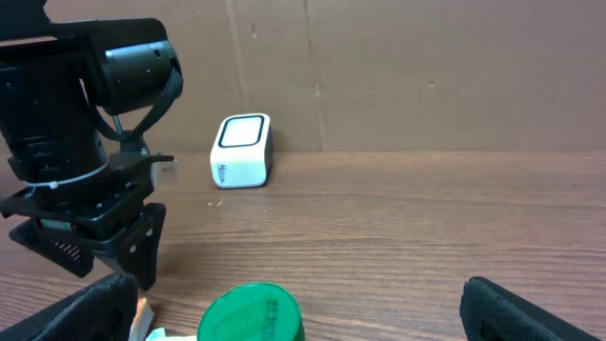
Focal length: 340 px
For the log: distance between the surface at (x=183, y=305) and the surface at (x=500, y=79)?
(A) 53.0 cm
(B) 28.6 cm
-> A
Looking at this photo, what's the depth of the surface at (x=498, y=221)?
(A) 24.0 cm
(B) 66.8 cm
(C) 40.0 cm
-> C
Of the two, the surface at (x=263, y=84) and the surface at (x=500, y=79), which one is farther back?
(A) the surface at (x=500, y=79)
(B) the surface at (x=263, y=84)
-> B
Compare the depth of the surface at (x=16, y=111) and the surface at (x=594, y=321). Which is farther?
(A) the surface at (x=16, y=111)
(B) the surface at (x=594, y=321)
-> B
